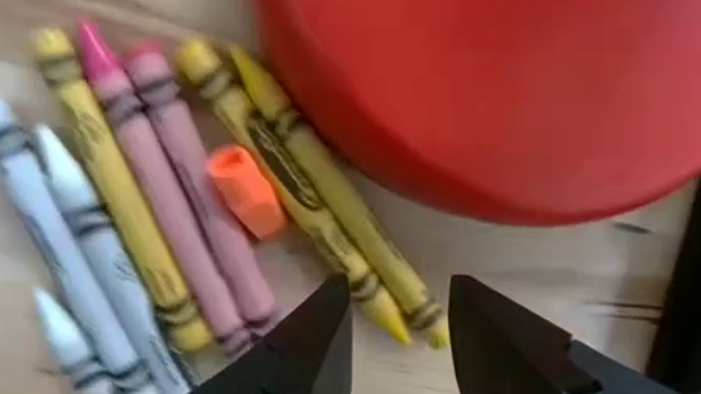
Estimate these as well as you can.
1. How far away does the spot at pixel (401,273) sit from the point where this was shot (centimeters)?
13.2 cm
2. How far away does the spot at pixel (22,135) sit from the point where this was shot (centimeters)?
11.5 cm
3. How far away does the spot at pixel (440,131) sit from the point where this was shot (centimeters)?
11.1 cm
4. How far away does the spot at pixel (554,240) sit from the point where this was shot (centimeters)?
14.6 cm
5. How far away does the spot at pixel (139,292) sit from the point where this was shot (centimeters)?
12.0 cm
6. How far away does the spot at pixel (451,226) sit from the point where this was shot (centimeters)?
14.0 cm
